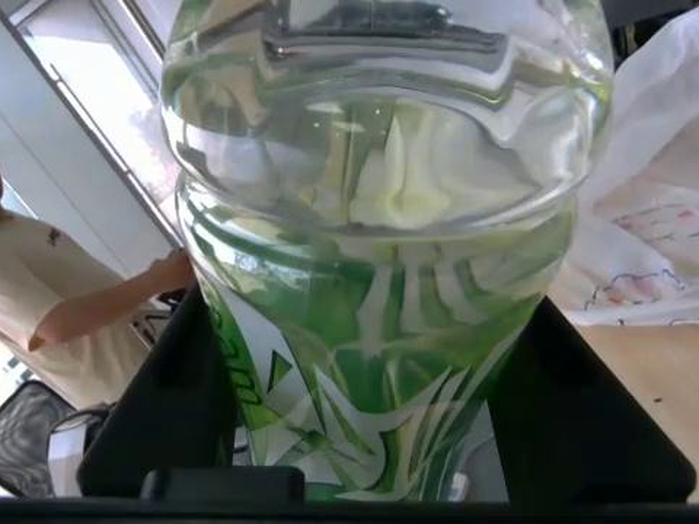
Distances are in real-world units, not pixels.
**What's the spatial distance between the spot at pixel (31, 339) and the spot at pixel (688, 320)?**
about 114.0 cm

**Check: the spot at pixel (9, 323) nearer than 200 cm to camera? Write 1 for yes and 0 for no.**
1

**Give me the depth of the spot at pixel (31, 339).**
about 98.9 cm

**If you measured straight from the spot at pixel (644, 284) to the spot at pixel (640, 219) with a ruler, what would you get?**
about 10.6 cm

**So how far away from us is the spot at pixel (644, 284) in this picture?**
about 39.1 cm

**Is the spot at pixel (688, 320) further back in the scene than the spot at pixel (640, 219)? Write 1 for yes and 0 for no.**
0

